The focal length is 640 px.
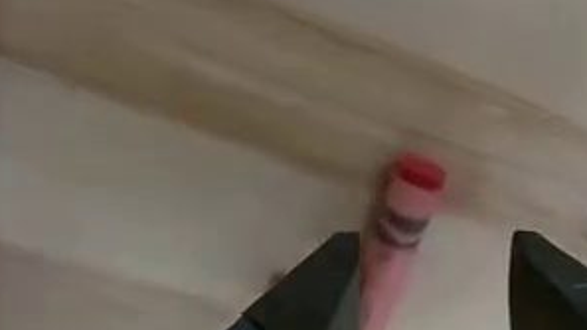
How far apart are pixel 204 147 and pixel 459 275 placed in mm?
54

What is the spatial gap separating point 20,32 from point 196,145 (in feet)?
0.100

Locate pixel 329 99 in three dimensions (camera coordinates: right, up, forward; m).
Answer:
(0.006, 0.011, 0.106)

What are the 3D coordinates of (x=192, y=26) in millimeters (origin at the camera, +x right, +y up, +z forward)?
(-15, 21, 101)

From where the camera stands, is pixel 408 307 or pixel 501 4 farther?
pixel 408 307

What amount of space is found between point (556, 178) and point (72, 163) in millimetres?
84

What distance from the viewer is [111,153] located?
0.110 meters

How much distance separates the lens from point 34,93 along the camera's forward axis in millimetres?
106

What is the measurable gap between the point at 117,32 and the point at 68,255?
0.041 m

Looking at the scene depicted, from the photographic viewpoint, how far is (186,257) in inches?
4.67

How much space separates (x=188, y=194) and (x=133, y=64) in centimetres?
2.4

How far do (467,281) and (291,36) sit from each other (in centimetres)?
5.8

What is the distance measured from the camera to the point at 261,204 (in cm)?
11.4

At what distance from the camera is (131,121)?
0.108 meters

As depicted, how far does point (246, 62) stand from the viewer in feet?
0.340

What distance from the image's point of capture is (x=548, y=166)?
112 millimetres

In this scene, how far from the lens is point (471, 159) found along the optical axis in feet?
0.365

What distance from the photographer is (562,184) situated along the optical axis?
11.3 cm

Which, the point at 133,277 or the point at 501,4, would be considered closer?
the point at 501,4

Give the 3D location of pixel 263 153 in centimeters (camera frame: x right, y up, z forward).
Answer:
(-0.5, 0.2, 11.0)
